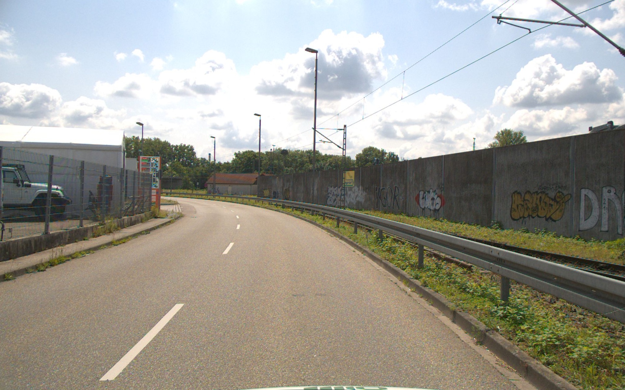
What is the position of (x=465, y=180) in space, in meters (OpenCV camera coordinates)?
(8.54, -0.63, 30.38)

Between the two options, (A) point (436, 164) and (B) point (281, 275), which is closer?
(B) point (281, 275)

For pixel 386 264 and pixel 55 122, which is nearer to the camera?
pixel 386 264

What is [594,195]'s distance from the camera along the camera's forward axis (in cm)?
2025

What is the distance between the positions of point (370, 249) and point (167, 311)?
693 centimetres

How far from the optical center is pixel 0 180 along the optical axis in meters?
12.9

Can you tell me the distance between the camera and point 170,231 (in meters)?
19.7

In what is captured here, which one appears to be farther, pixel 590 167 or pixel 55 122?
pixel 55 122

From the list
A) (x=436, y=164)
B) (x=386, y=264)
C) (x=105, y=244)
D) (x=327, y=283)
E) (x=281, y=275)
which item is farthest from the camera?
(x=436, y=164)

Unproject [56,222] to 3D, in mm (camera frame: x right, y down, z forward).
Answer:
(-6791, 768, 13684)

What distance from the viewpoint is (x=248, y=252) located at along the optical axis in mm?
12736

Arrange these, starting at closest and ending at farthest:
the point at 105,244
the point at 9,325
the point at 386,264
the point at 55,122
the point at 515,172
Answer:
the point at 9,325 → the point at 386,264 → the point at 105,244 → the point at 55,122 → the point at 515,172

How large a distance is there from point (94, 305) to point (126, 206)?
604 inches

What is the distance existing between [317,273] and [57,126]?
1959 centimetres

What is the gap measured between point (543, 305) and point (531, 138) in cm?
1855

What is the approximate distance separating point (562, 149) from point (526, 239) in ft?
15.7

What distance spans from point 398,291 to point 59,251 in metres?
7.82

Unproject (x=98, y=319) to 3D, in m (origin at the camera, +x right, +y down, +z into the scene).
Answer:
(-2.57, 1.43, 6.16)

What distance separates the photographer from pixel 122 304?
704 centimetres

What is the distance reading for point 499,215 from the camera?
1055 inches

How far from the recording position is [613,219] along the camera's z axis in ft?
63.3

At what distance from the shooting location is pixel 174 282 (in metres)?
8.56

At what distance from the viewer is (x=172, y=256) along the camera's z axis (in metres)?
12.0
